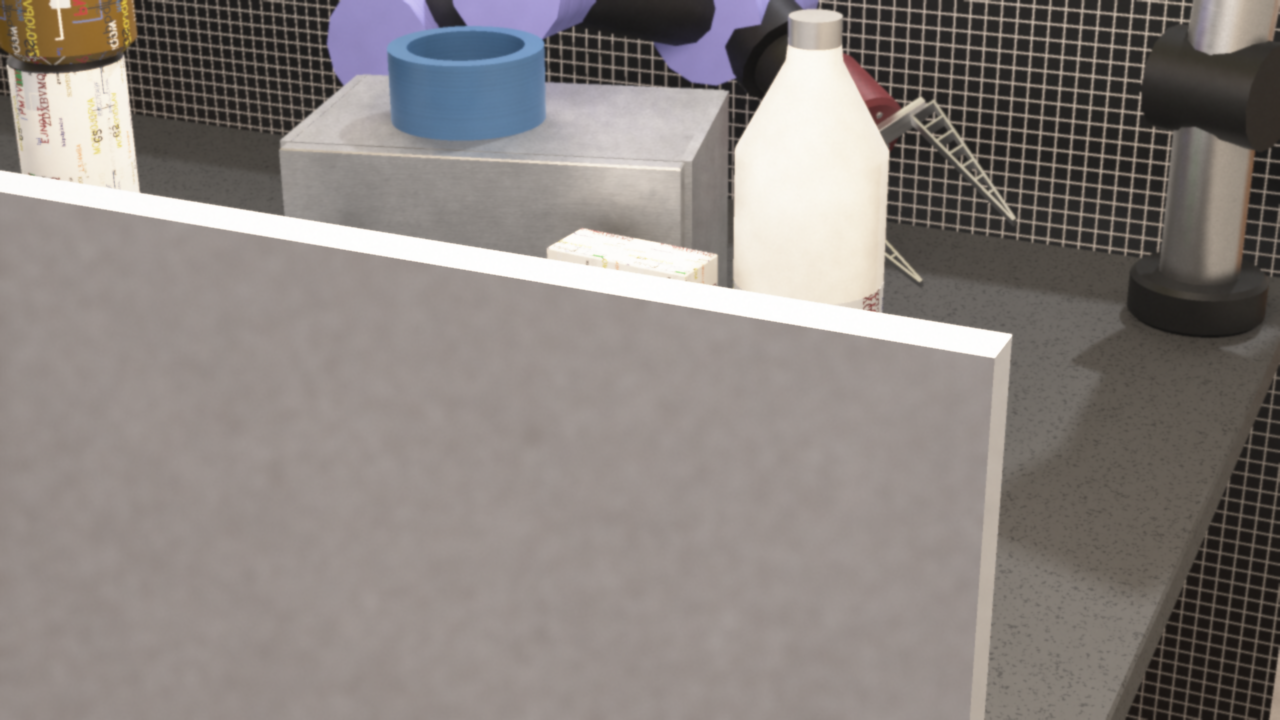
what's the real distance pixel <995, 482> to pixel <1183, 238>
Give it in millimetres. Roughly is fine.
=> 886
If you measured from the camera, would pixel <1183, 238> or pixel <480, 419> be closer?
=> pixel <480, 419>
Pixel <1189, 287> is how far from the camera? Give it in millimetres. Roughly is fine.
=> 1480
